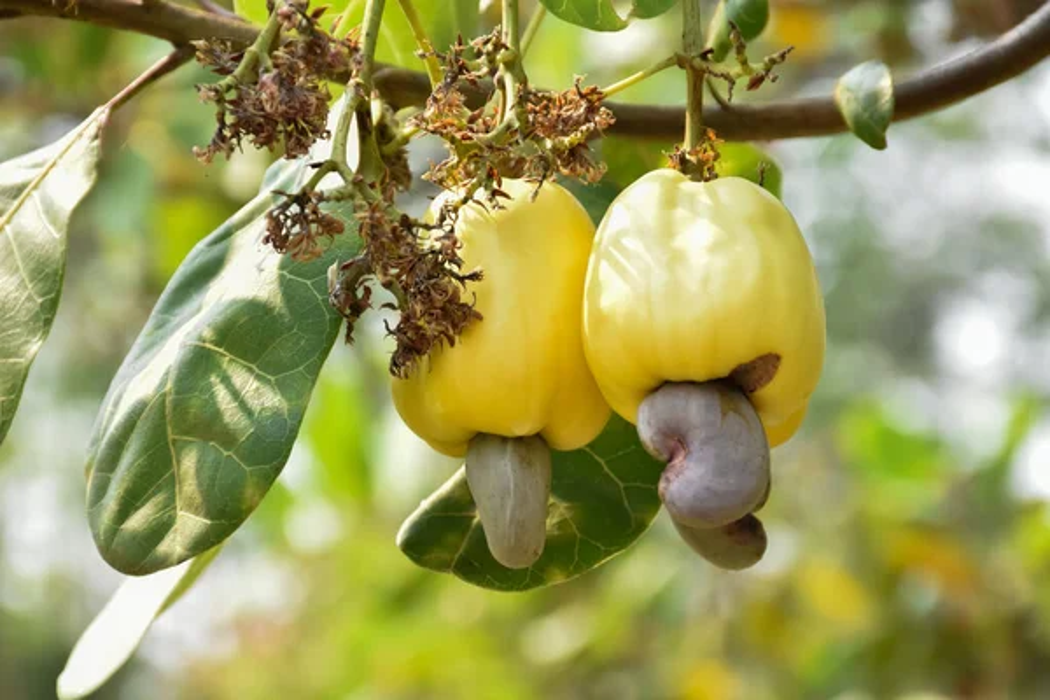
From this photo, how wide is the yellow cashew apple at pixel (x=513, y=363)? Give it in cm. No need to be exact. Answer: 5
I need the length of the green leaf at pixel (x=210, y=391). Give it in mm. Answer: 125
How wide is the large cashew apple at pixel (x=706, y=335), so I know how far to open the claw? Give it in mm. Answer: 54
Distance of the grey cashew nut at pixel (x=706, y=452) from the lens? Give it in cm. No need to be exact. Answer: 45
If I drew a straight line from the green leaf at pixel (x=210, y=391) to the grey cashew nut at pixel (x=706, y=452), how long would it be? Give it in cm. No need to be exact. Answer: 13
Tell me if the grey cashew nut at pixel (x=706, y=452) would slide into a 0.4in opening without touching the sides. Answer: no
